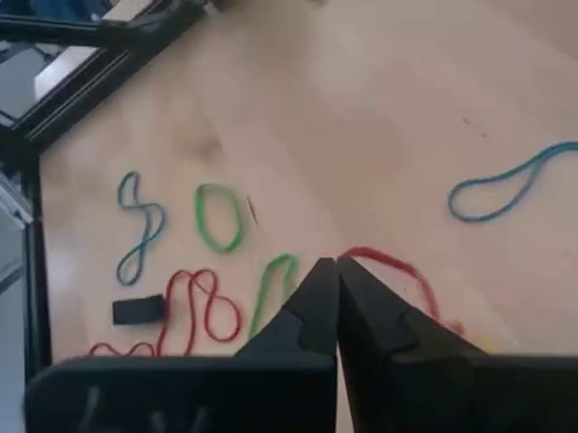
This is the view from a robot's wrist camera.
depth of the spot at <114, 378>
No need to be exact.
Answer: 0.03 meters
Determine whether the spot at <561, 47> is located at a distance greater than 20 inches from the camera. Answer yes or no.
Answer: No
